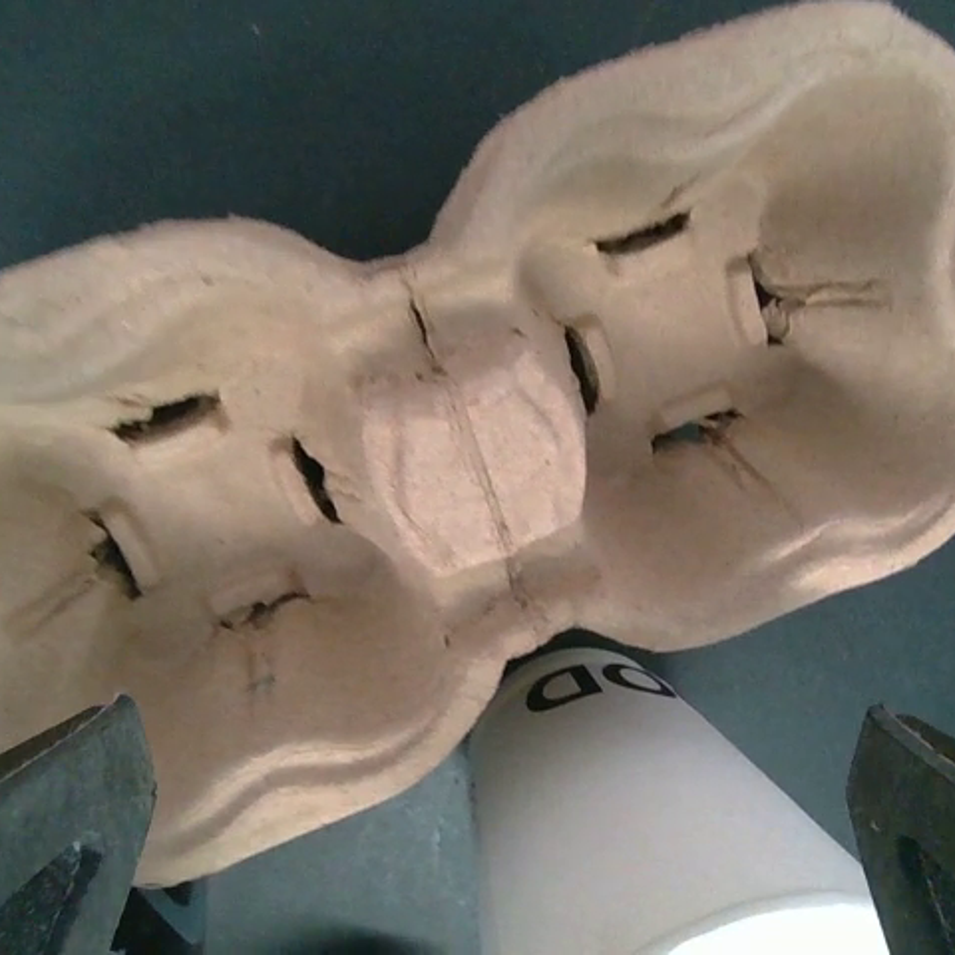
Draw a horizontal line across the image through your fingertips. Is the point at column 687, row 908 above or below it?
Below.

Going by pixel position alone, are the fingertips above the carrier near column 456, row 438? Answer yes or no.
No.

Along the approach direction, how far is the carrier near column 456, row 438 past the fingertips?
1.8 in.

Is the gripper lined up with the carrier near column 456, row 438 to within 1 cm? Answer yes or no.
No.

